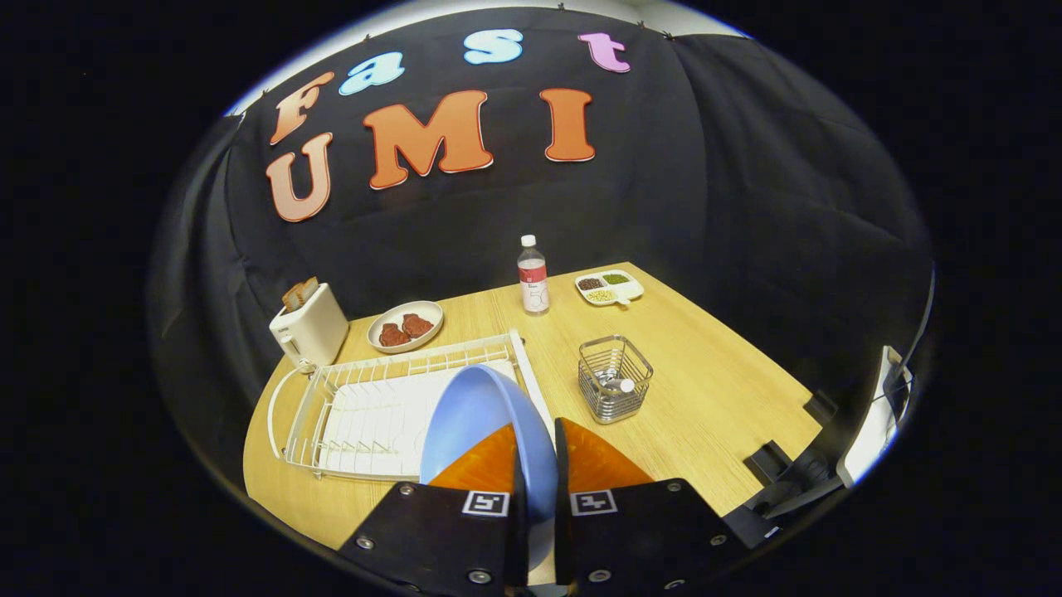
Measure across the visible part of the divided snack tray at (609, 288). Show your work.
True size: about 16.2 cm
Edges: (578, 289), (642, 285)
Apparent size = sqrt((642 - 578)^2 + (289 - 285)^2) = 64 px
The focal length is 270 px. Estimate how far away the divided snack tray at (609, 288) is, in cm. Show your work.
Depth = focal length * true size / apparent size = 270 * 16.2 / 64 = 68.3 cm
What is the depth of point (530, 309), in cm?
58.5
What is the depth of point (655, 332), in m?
0.502
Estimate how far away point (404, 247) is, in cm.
69.0
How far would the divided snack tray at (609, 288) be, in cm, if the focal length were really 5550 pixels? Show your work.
Depth = focal length * true size / apparent size = 5550 * 16.2 / 64 = 1404.8 cm
